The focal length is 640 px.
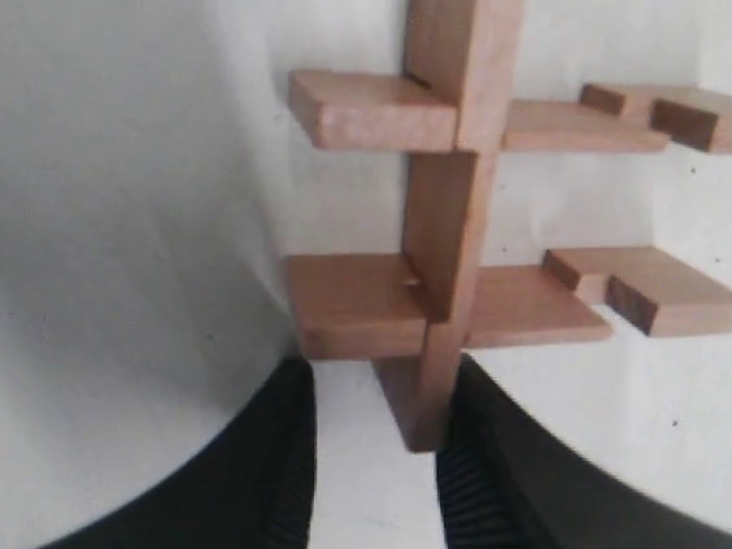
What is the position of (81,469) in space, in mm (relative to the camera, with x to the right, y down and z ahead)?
(-55, 37, 124)

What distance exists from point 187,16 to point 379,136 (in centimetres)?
3.7

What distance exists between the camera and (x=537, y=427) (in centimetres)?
8.9

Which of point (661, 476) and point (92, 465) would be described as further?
point (661, 476)

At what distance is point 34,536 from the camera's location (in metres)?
0.128

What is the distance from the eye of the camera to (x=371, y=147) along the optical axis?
0.083m

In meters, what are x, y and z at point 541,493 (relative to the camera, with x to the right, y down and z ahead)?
(0.019, 0.024, 0.071)

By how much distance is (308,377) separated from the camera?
10.6 centimetres

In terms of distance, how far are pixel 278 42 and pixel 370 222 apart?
3.5 cm

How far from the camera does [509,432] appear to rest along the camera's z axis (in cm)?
8.7

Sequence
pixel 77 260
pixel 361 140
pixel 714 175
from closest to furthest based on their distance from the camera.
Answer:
pixel 361 140 < pixel 77 260 < pixel 714 175

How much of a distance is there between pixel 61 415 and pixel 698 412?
14.5cm

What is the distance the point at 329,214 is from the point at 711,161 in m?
0.079

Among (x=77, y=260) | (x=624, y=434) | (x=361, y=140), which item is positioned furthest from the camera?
(x=624, y=434)

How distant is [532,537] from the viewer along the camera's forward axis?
0.062m

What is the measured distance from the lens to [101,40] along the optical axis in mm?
93

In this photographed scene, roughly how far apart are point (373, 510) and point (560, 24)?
0.109 m

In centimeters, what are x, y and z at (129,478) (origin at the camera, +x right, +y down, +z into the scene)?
(-4.7, 4.0, 12.7)

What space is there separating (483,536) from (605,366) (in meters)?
0.075

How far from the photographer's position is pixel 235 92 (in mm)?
101

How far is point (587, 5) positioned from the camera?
0.110 metres

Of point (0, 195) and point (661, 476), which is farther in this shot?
point (661, 476)

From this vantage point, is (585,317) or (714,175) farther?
(714,175)
